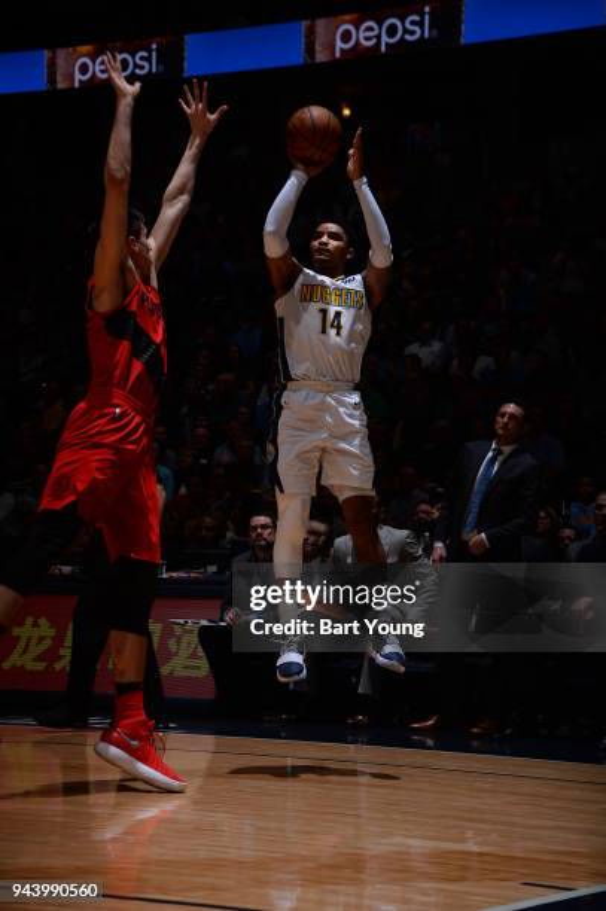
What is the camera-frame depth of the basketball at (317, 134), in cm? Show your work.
Edge pixels: (314, 105), (314, 172)
True size across the line of sight ≈ 31.3 cm
Apparent size = 172 - 105 = 67 px
Focal length ≈ 1430 px
Distance = focal length × true size / apparent size = 1430 × 31.3 / 67 = 668.0 cm
